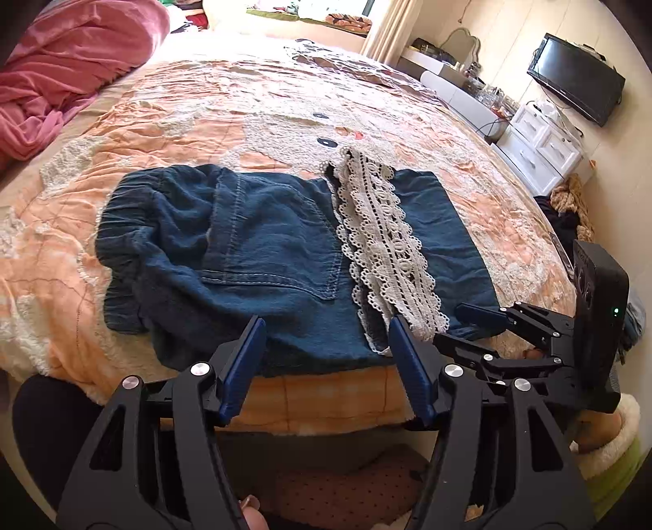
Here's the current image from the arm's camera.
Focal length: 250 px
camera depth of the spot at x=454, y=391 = 6.3 centimeters
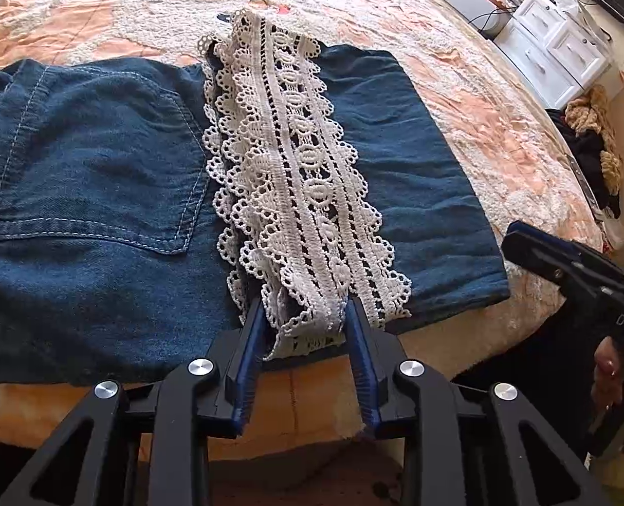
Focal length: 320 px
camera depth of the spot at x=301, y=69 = 17.8 centimeters
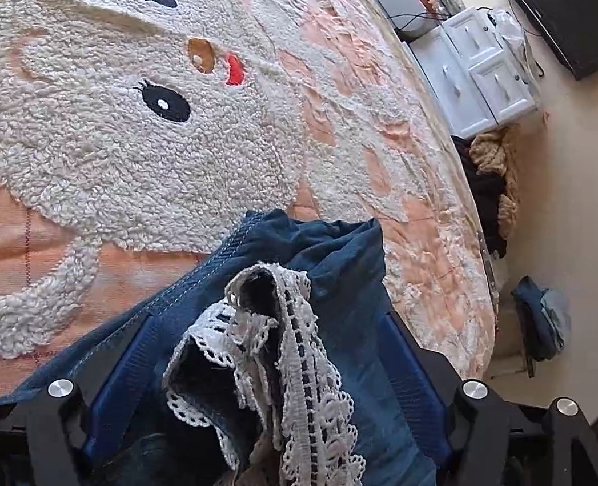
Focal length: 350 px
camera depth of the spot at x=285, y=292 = 12.8 centimeters
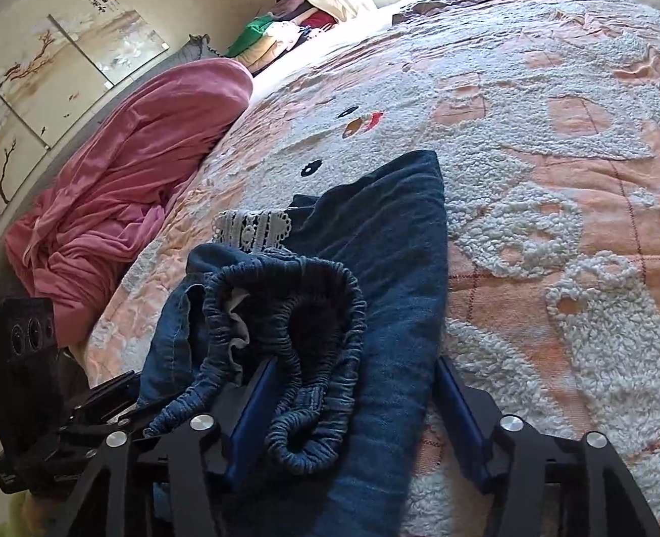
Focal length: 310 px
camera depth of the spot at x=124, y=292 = 48.0 centimeters
